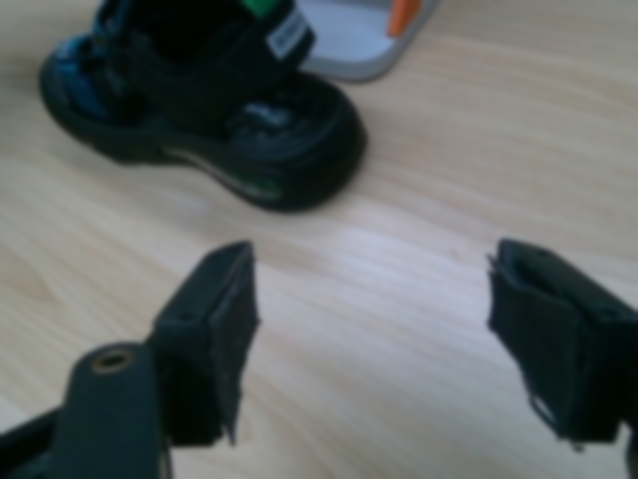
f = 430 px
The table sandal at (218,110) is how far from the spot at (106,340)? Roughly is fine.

108 mm

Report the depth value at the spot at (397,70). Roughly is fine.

261 mm

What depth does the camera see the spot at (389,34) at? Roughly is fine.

257 mm

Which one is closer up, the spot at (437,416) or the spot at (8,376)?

the spot at (437,416)

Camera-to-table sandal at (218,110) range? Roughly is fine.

185 mm

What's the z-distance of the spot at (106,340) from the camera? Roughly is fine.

186 mm

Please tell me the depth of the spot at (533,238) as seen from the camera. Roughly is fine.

182 mm

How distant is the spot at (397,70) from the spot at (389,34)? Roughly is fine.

21 mm

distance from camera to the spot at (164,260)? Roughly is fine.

206 mm

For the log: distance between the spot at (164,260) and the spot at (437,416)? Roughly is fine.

138 mm

